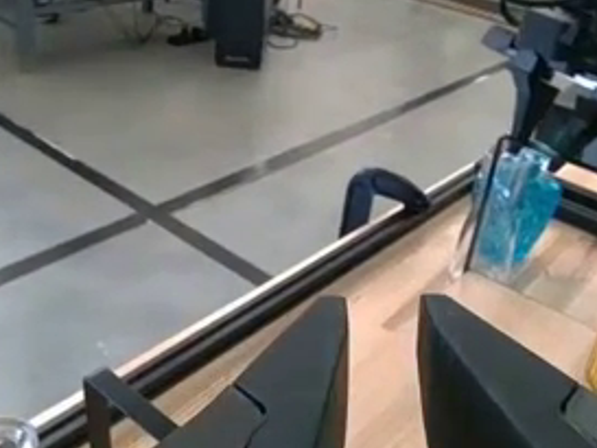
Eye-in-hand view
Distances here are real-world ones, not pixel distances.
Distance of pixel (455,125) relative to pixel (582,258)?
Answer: Roughly 2757 mm.
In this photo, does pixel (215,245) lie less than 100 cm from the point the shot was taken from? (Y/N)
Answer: N.
